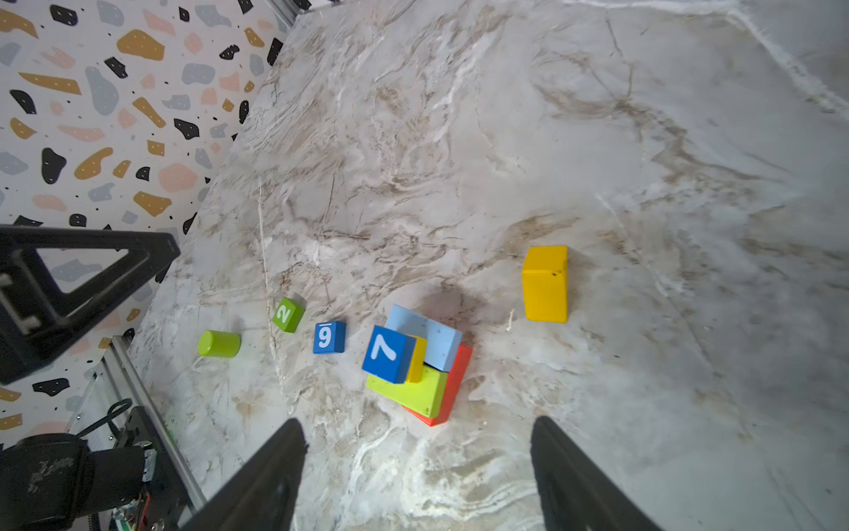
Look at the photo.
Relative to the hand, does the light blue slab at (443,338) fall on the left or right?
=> right
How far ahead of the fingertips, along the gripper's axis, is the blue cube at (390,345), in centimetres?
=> 9.5 centimetres
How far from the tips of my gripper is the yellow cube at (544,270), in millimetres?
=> 158 millimetres
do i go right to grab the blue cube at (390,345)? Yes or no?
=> no
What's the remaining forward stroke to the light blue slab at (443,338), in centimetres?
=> 10.9 centimetres
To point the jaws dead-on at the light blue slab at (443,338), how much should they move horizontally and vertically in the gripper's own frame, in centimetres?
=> 2.1 centimetres to the right and 5.5 centimetres down
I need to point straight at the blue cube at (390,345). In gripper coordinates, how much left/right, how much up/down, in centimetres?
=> 1.7 centimetres to the left and 4.9 centimetres down
